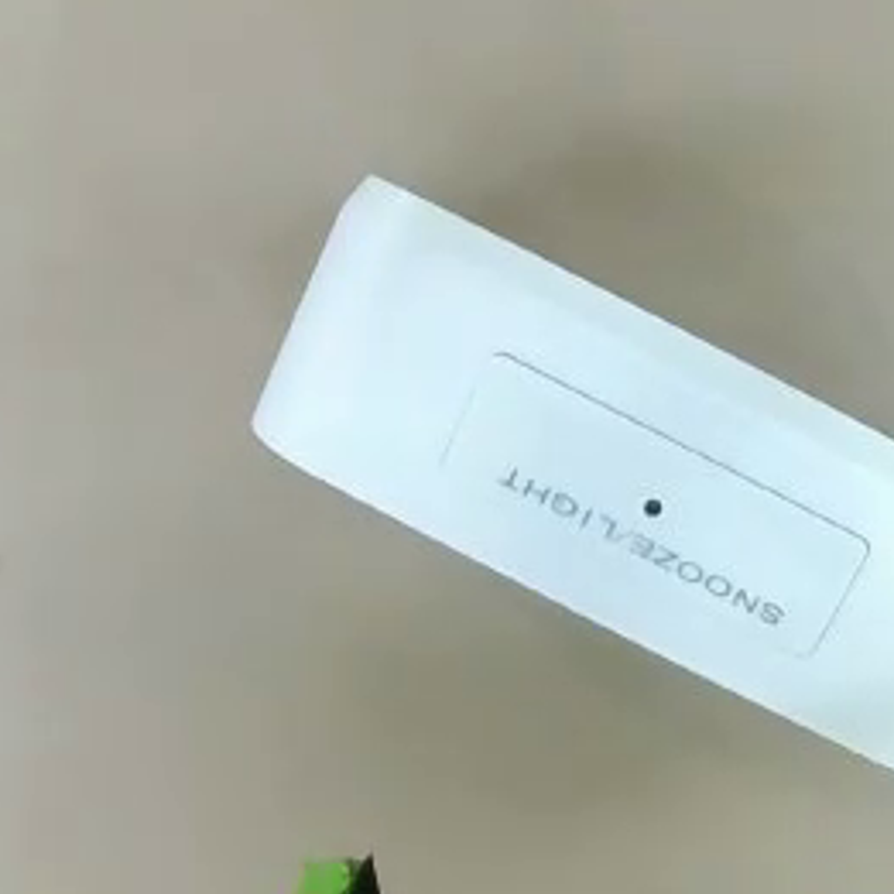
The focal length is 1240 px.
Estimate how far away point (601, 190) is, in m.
0.261
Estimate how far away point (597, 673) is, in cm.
27.4
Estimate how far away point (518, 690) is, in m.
0.276
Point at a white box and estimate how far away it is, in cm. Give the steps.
Pixel: (662, 484)
Edges: (590, 617), (725, 356)
Size in the image = √((725 − 590)² + (617 − 356)²) = 294 px
Physical size ≈ 4.7 cm
Distance from the camera = focal length × physical size / size in the image = 1240 × 4.7 / 294 = 19.8 cm
